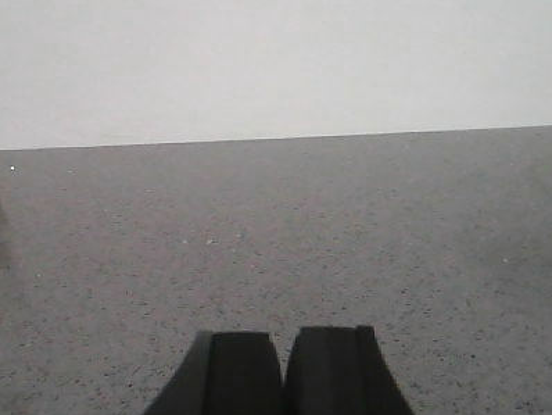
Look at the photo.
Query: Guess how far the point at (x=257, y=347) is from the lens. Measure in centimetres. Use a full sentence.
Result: The point at (x=257, y=347) lies at roughly 10.8 cm from the camera.
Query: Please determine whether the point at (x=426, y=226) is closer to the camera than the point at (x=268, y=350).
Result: No.
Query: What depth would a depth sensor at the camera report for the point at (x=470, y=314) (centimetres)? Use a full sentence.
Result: The camera is separated from the point at (x=470, y=314) by 37.1 cm.
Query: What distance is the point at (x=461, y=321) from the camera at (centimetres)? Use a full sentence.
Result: The range from the camera to the point at (x=461, y=321) is 36.5 cm.
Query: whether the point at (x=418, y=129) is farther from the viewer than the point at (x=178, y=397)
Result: Yes.
